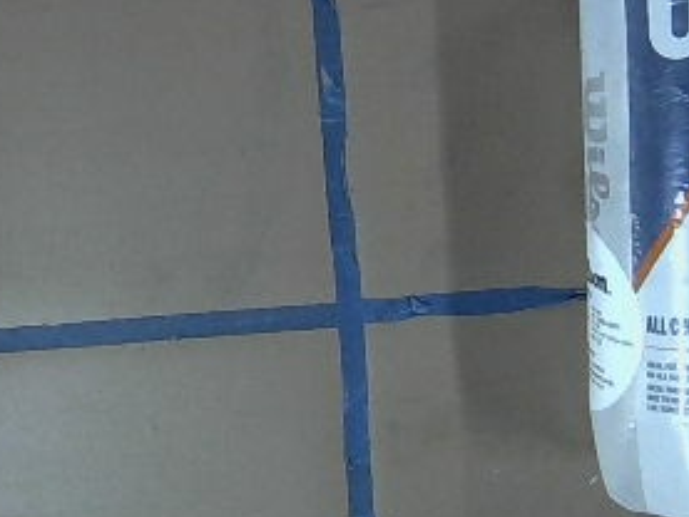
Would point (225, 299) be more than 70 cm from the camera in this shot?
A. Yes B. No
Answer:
B.
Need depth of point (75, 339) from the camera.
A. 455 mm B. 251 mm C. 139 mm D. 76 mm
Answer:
A.
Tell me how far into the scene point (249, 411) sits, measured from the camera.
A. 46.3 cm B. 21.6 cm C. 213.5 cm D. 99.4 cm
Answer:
A.
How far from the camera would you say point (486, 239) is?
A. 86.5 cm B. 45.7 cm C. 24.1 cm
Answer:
B.
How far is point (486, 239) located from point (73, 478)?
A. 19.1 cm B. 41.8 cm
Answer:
A.
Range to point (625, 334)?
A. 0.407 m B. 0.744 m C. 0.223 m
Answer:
A.
